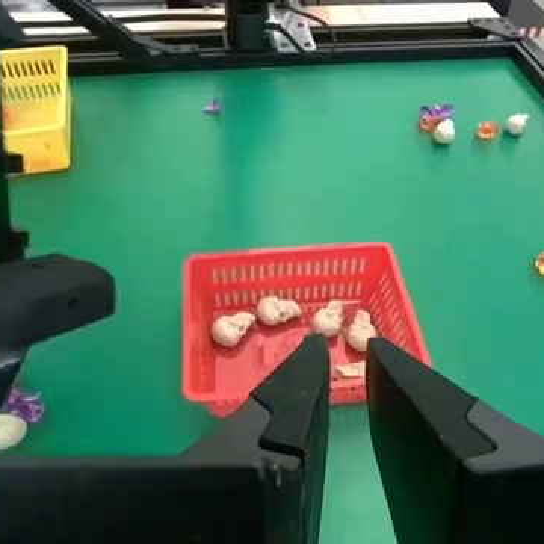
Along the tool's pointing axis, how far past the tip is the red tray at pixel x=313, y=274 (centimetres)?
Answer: approx. 25 centimetres
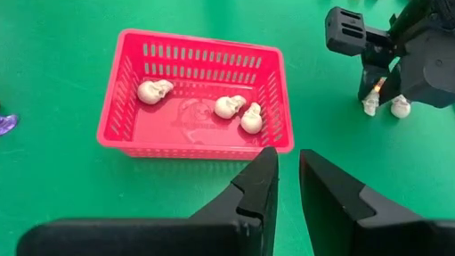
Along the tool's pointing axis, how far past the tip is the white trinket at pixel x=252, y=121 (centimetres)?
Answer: approx. 17 centimetres
